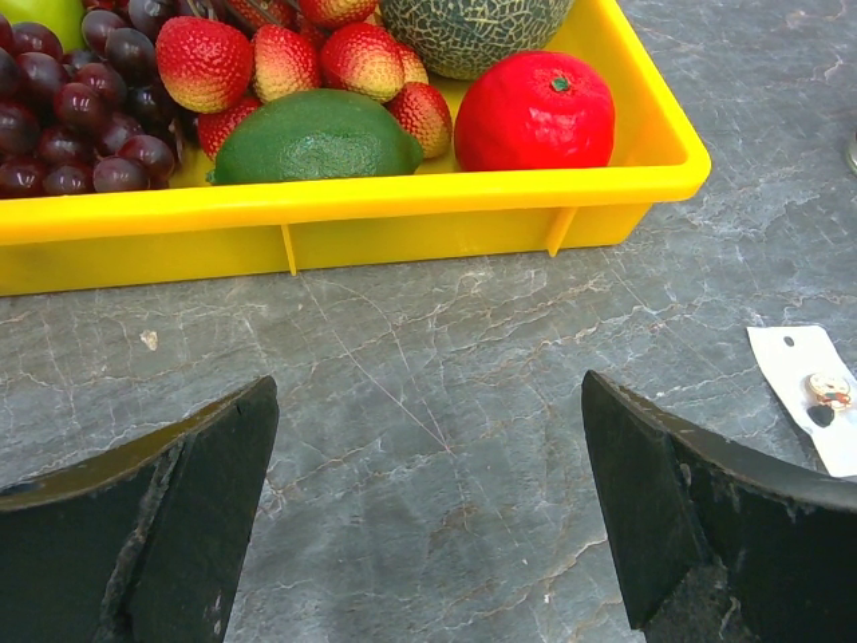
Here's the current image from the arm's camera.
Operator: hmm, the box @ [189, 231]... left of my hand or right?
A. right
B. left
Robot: B. left
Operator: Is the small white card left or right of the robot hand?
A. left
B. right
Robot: B. right
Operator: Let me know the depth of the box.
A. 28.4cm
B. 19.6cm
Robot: B. 19.6cm
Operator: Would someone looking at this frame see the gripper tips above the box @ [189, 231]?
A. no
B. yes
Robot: A. no
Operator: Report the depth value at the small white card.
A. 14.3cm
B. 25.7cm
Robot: B. 25.7cm
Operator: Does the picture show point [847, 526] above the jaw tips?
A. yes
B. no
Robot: B. no
